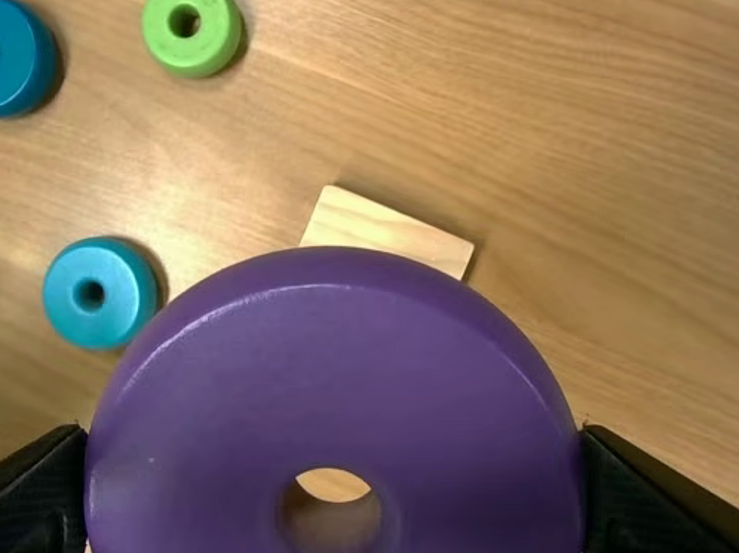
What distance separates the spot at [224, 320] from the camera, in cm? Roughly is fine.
~8 cm
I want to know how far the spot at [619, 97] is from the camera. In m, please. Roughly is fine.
~0.31 m
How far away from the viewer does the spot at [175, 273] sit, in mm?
~322 mm
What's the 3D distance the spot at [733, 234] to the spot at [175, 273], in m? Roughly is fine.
~0.30 m
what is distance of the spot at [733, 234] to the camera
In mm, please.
~314 mm
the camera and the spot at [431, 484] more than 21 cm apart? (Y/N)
N
